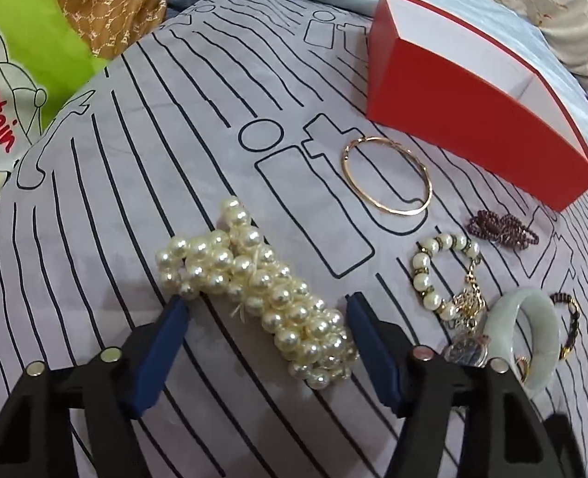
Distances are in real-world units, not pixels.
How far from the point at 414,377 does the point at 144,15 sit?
18.29 inches

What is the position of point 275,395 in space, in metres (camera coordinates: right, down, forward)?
(-0.007, 0.068, 0.109)

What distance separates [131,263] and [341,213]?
11.0 centimetres

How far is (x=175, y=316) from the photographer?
98 mm

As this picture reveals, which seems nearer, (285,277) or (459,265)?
(285,277)

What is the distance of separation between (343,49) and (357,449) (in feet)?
0.997

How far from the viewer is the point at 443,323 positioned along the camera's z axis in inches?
5.26

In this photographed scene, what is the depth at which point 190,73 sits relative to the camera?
17.8 centimetres

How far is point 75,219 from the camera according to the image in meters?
0.121

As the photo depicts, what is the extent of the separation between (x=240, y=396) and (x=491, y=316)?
5.79 inches

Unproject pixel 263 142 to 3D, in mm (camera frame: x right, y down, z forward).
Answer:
(-18, -56, 159)

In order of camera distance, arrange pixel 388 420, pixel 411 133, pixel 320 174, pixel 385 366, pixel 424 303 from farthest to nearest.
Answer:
pixel 411 133, pixel 320 174, pixel 424 303, pixel 388 420, pixel 385 366

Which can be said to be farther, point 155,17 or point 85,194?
point 155,17

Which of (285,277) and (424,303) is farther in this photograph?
(424,303)

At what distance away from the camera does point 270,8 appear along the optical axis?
0.826 ft

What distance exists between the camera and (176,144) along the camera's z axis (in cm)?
14.9

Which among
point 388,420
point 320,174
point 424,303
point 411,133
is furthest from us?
point 411,133

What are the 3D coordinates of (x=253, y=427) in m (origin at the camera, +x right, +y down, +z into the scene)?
(-0.015, 0.081, 0.102)

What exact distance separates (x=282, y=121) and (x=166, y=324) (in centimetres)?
13.6

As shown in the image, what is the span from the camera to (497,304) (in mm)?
142

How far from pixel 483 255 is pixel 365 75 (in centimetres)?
17.3

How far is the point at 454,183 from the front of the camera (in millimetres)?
173

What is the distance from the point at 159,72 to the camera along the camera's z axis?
0.574 feet
